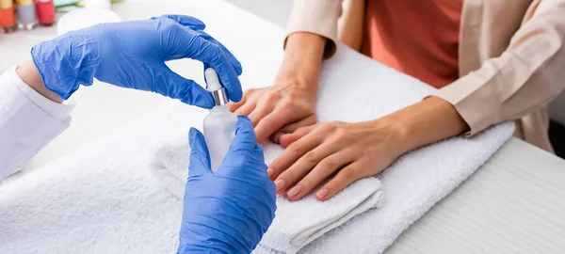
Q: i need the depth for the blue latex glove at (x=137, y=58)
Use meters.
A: 0.960 m
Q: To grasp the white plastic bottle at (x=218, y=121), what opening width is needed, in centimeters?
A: 3.2 cm
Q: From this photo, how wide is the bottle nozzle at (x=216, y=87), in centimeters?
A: 1.3 cm
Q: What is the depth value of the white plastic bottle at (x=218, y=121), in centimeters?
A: 95.1 cm
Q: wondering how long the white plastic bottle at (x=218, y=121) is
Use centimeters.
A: 9.5 cm
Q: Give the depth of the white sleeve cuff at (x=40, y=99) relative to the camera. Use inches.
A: 40.2 in
